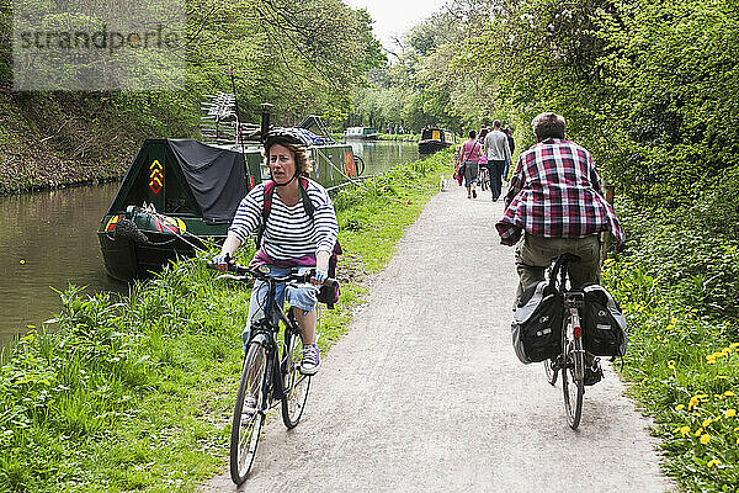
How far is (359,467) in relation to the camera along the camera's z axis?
4.73 m

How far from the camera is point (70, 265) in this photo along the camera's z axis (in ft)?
48.8

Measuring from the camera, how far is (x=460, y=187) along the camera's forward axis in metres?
24.6

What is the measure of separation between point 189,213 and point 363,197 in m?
6.41

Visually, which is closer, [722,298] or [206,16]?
[722,298]

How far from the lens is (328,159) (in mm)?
20219

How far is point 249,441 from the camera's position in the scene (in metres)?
4.63

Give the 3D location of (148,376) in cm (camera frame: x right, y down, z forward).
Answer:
(-174, 102, 628)

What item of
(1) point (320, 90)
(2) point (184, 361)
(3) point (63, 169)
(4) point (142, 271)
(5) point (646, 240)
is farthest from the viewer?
(1) point (320, 90)

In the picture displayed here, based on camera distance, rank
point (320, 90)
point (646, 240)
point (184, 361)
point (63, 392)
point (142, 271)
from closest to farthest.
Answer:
point (63, 392) < point (184, 361) < point (646, 240) < point (142, 271) < point (320, 90)

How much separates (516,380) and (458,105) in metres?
44.6

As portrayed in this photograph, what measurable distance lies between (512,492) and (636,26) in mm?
7794

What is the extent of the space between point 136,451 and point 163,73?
30.5 m

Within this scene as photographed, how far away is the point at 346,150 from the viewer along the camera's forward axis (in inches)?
900

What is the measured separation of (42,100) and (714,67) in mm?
28709

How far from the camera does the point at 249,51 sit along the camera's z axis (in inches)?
1428

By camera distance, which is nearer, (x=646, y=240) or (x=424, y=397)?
(x=424, y=397)

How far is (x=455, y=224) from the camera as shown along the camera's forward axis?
15.6 metres

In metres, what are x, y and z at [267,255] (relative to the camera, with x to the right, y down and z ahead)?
(-0.64, 0.06, 5.07)

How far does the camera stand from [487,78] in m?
19.0

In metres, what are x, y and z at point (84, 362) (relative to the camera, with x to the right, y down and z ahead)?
(-2.20, 0.90, 6.16)

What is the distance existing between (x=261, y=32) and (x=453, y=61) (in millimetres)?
21926
